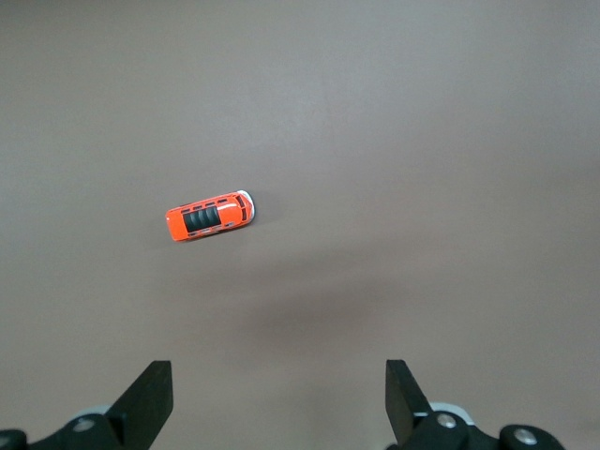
I'm trying to tell which is farther from the camera, the point at (369,56) or the point at (539,401). The point at (539,401) is the more distant one.
Compute the depth of the point at (327,124) in camera coordinates. [cm] Depth: 54.2 centimetres.
please estimate depth for the point at (383,406)
[cm] The point at (383,406) sits about 61.4 centimetres away.
Need depth of the point at (453,346) from the camera. [cm] Depth: 59.7 centimetres.
